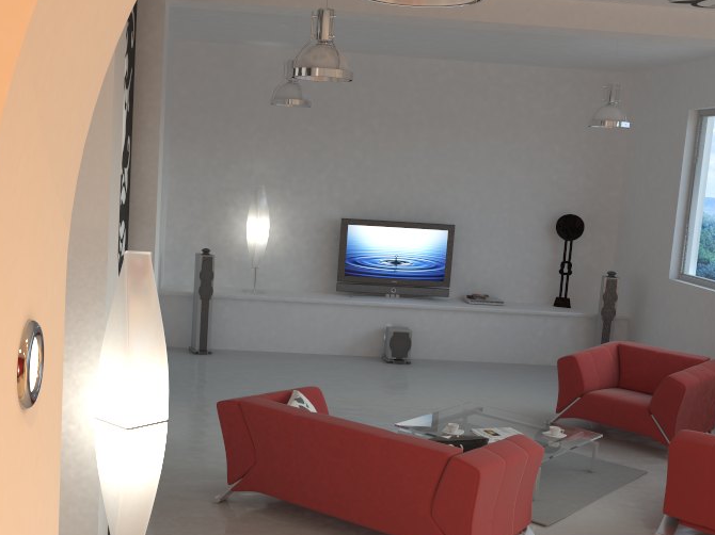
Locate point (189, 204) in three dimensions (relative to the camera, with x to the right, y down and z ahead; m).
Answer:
(-2.00, -0.75, 11.16)

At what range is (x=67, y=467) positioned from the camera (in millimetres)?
4238

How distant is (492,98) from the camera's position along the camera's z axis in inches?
453

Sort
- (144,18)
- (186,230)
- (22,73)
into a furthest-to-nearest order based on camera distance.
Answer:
(186,230)
(144,18)
(22,73)

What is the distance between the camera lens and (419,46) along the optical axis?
10265 millimetres

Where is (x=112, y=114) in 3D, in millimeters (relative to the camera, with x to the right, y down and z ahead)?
(-1069, -668, 4087)

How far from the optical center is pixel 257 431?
566cm

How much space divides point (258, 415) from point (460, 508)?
1.36m

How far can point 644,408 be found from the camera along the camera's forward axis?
7.92m

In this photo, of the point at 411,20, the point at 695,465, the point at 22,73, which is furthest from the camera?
the point at 411,20

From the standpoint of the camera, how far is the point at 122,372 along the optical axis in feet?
12.7

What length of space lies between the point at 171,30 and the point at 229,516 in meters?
6.04

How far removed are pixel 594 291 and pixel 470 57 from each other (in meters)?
3.32

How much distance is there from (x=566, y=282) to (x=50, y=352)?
10826 millimetres

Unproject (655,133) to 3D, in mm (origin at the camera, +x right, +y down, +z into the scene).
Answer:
(3363, -1510, 11017)

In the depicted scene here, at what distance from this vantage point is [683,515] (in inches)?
237

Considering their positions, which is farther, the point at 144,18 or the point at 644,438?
the point at 644,438

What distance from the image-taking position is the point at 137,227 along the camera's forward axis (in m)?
6.90

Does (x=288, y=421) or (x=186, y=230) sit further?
(x=186, y=230)

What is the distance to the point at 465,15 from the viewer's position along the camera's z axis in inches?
277

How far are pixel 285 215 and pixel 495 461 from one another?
263 inches

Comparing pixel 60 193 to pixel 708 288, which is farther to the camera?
pixel 708 288

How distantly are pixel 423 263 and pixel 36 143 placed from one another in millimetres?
10464
